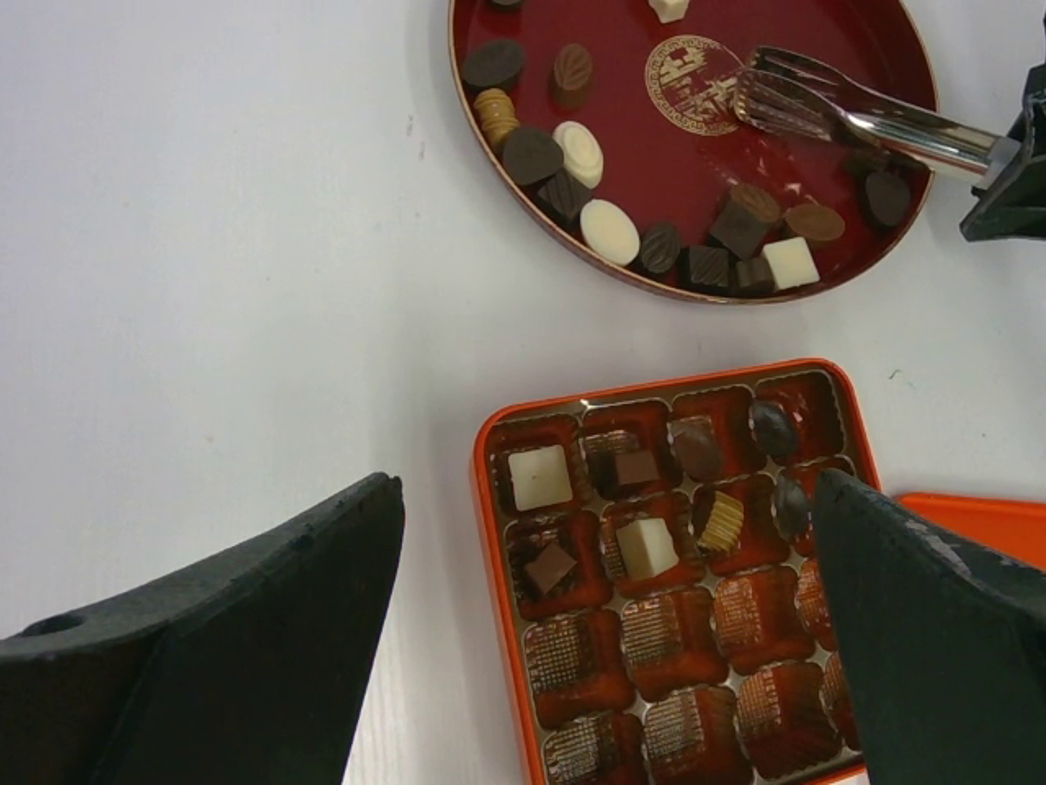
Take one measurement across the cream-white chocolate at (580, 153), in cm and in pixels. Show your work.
Real span ~ 3.9 cm
Edge pixels: (568, 122), (594, 187)
Apparent span = sqrt((594 - 568)**2 + (187 - 122)**2) = 70 px
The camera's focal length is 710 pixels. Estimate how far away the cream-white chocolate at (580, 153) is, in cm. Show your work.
Distance = focal length * real span / apparent span = 710 * 3.9 / 70 = 39.6 cm
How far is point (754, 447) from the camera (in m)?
0.35
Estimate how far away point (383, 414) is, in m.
0.34
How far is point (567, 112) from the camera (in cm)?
40.1
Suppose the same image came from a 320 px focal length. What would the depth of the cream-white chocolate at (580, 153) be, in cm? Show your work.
Distance = focal length * real span / apparent span = 320 * 3.9 / 70 = 17.8 cm
